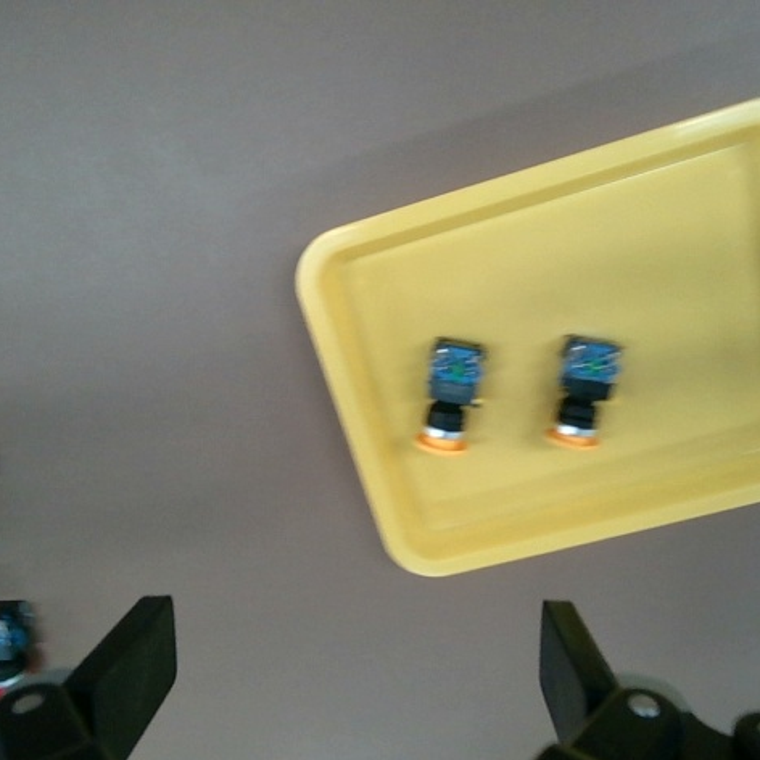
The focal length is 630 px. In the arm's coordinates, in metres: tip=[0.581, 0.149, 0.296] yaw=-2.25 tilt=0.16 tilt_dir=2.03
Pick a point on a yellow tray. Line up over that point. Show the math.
Yellow tray: at (677, 242)
Going straight down, the gripper lands at: (415, 363)
Offset right in the image ≈ 0.177 m
Offset up in the image ≈ 0.085 m
Image right, in the arm's axes = (cos(yaw), sin(yaw)) = (cos(-2.25), sin(-2.25)) = (-0.628, -0.778)
Image up, in the arm's axes = (-sin(yaw), cos(yaw)) = (0.778, -0.628)
Move = offset right × image right + offset up × image up = 0.177 × (-0.628, -0.778) + 0.085 × (0.778, -0.628) = (-0.045, -0.191) m
New position = tip + move = (0.581, 0.149) + (-0.045, -0.191) = (0.536, -0.042) m
Length of the move = √((-0.045)² + (-0.191)²) = 0.196 m
Lined up before moving (within 0.02 m)? 0.196 ≥ 0.02, so no
